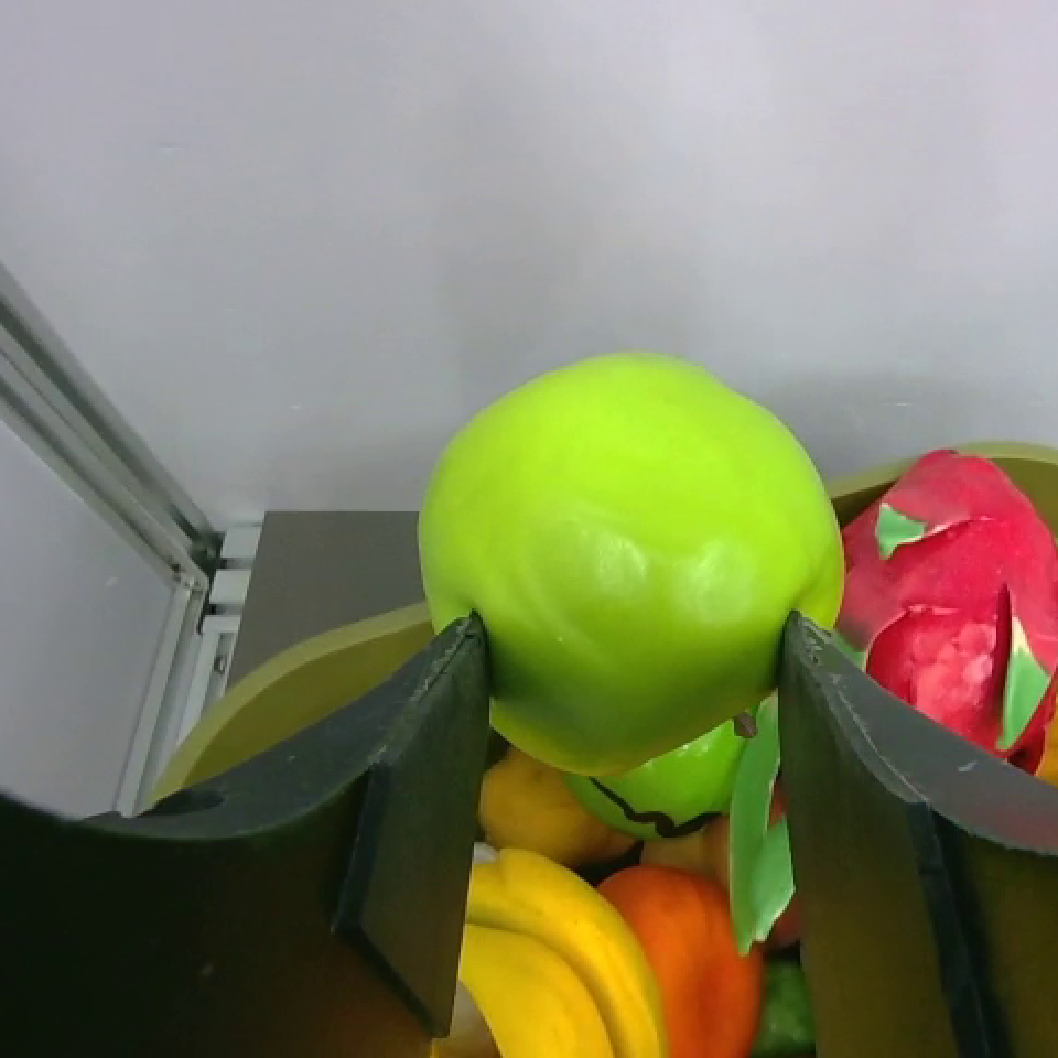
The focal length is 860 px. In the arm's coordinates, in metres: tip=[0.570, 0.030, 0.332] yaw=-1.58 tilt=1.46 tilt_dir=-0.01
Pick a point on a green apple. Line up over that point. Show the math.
Green apple: at (627, 552)
Where the gripper would land: (631, 641)
Offset right in the image ≈ -0.001 m
Offset up in the image ≈ 0.002 m
Image right, in the arm's axes = (cos(yaw), sin(yaw)) = (cos(-1.58), sin(-1.58)) = (-0.009, -1.000)
Image up, in the arm's axes = (-sin(yaw), cos(yaw)) = (1.000, -0.009)
Move = offset right * image right + offset up * image up = -0.001 * (-0.009, -1.000) + 0.002 * (1.000, -0.009) = (0.002, 0.001) m
New position = tip + move = (0.570, 0.030) + (0.002, 0.001) = (0.572, 0.031) m
Length of the move = sqrt(0.002^2 + 0.001^2) = 0.002 m
Lined up before the move (within 0.02 m)? 0.002 < 0.02, so yes
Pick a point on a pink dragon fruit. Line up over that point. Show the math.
Pink dragon fruit: at (955, 585)
Where the gripper would land: (631, 641)
Offset right in the image ≈ 0.098 m
Offset up in the image ≈ 0.067 m
Image right, in the arm's axes = (cos(yaw), sin(yaw)) = (cos(-1.58), sin(-1.58)) = (-0.009, -1.000)
Image up, in the arm's axes = (-sin(yaw), cos(yaw)) = (1.000, -0.009)
Move = offset right * image right + offset up * image up = 0.098 * (-0.009, -1.000) + 0.067 * (1.000, -0.009) = (0.066, -0.099) m
New position = tip + move = (0.570, 0.030) + (0.066, -0.099) = (0.636, -0.069) m
Length of the move = sqrt(0.066^2 + (-0.099)^2) = 0.119 m
Lined up before the move (within 0.02 m)? 0.119 >= 0.02, so no
